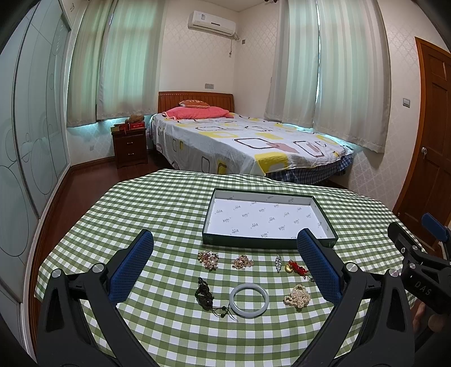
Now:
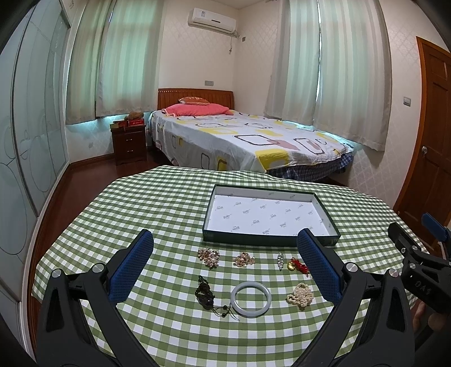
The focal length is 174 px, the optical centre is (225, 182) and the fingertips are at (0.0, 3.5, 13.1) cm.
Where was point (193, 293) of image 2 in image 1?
[193, 294]
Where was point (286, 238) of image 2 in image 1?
[284, 241]
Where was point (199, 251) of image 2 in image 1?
[198, 253]
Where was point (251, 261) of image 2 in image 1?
[249, 263]
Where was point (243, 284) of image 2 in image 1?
[242, 286]
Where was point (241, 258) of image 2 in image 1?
[240, 260]
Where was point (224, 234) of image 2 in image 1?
[223, 237]
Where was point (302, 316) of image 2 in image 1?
[299, 317]
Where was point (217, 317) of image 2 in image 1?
[216, 318]
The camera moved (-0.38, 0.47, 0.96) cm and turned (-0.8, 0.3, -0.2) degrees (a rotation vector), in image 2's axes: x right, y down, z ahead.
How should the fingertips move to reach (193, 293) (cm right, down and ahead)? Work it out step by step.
In image 1: (193, 294)
Lens distortion: too large to triangulate
Depth by eye ≈ 24.9 cm
Right of the camera ≈ -5.6 cm
Down from the camera ≈ 18.8 cm
Offset = (right, down, depth) - fingertips = (-5.6, 18.8, 24.9) - (0.0, 3.5, 13.1) = (-5.6, 15.3, 11.8) cm
Between the fingers? no
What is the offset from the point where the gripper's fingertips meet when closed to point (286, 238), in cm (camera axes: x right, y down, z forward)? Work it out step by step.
In image 1: (284, 241)
Lens distortion: small
With the camera's turn undone = (284, 241) rotated by (0.8, -0.3, 0.2) degrees = (283, 238)
Disparity in x = 283 - 286 = -3 px, too small to triangulate
Depth by eye ≈ 34.5 cm
Right of the camera ≈ 13.1 cm
Down from the camera ≈ 12.1 cm
Offset = (right, down, depth) - fingertips = (13.1, 12.1, 34.5) - (0.0, 3.5, 13.1) = (13.1, 8.6, 21.4) cm
Between the fingers? no
